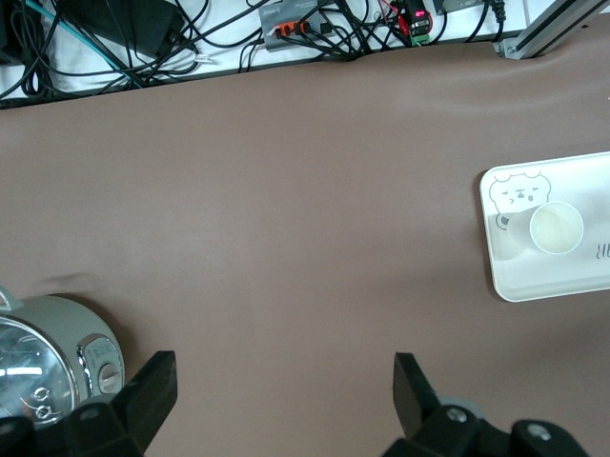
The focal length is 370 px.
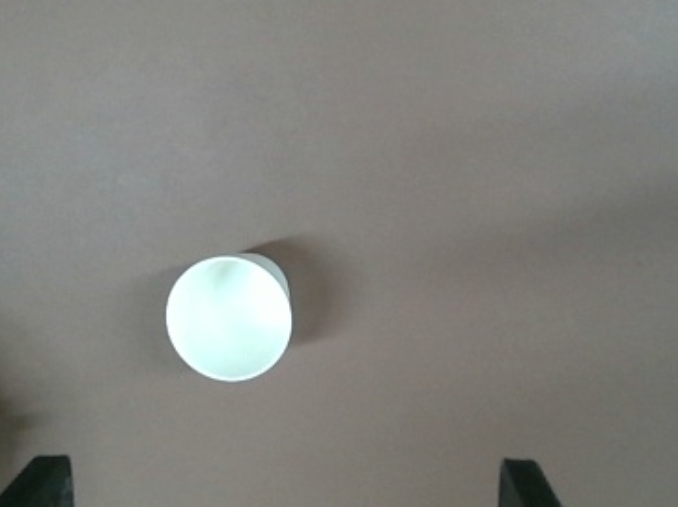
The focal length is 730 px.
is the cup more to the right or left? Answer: left
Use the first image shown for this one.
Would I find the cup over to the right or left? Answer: right
